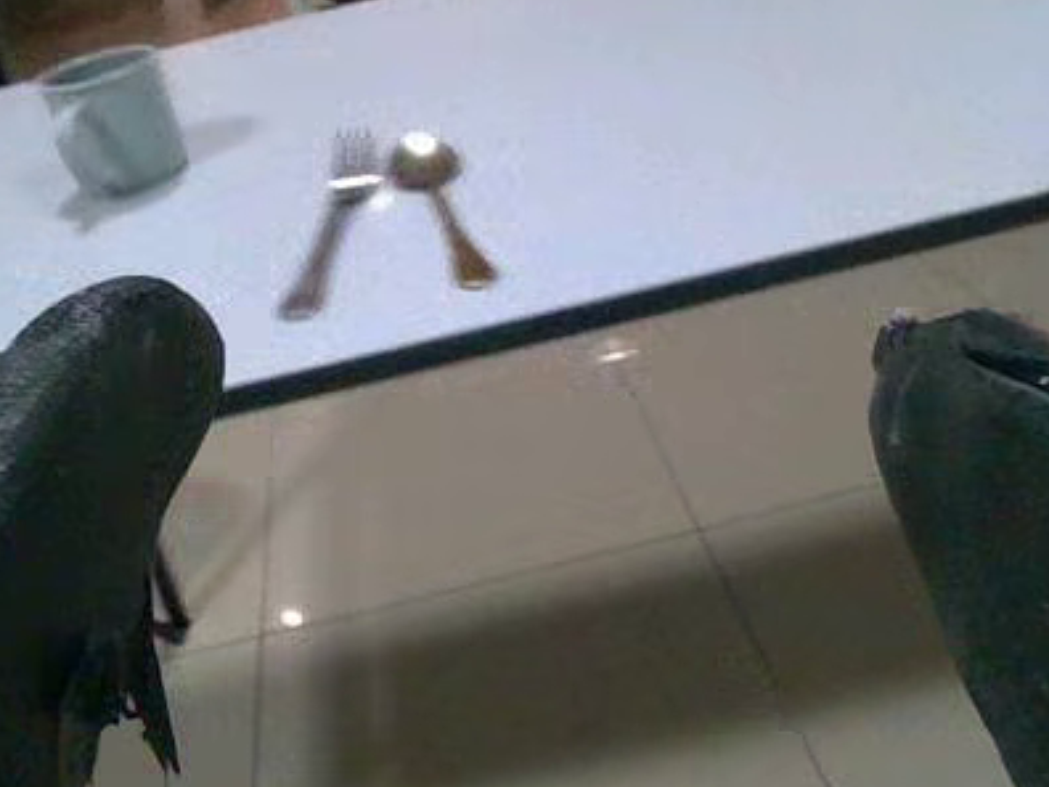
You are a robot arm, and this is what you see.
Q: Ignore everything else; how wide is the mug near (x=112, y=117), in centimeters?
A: About 6.8 centimeters.
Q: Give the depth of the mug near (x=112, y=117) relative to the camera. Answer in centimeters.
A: About 62.3 centimeters.
